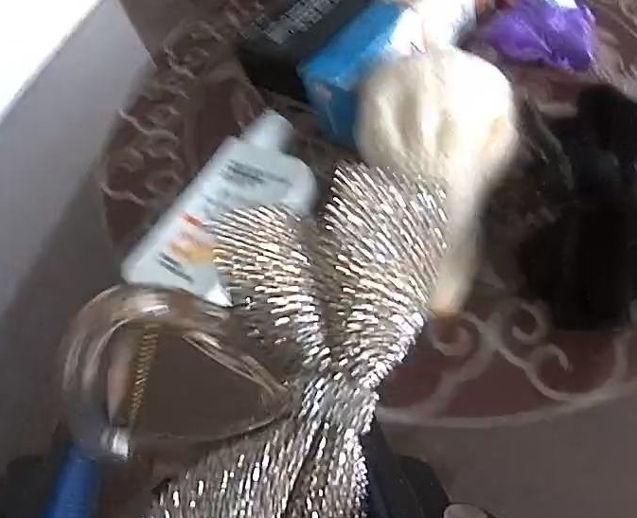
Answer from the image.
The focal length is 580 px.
the silver sequinned bow near x=299, y=431 depth	9.3 cm
range to the point at x=43, y=369	22.0 cm
how much farther the point at x=192, y=85 is than the point at x=185, y=508	21.4 cm
the point at x=61, y=509 or the point at x=492, y=502 in front	the point at x=61, y=509
viewer distance to the point at x=180, y=61	32.2 cm
